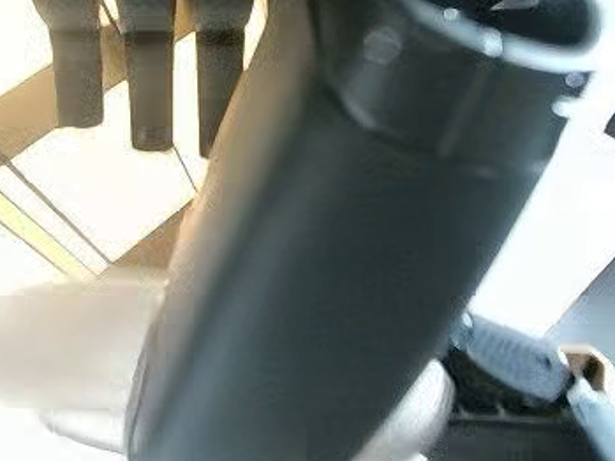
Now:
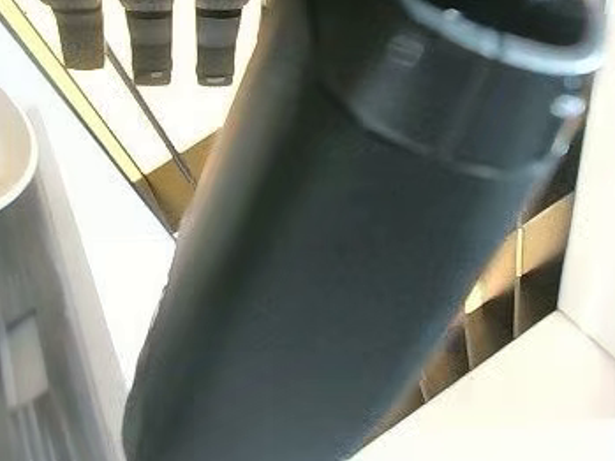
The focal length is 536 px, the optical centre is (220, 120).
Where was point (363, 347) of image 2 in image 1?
on the gripper
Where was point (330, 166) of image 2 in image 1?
on the gripper
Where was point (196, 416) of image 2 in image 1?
moved
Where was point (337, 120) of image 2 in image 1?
on the gripper
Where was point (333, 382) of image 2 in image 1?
on the gripper
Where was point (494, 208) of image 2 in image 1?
on the gripper
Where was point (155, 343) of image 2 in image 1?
on the gripper
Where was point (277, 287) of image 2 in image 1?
on the gripper
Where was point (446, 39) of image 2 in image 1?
on the gripper
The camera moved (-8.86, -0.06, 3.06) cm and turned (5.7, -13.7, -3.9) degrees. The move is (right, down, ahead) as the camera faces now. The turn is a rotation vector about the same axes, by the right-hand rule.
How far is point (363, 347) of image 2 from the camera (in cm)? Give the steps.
Match in image 1: it moves with the camera, so can't triangulate
Estimated depth ≈ 6.1 cm
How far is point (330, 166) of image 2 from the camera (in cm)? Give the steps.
Match in image 1: it moves with the camera, so can't triangulate
Estimated depth ≈ 5.2 cm
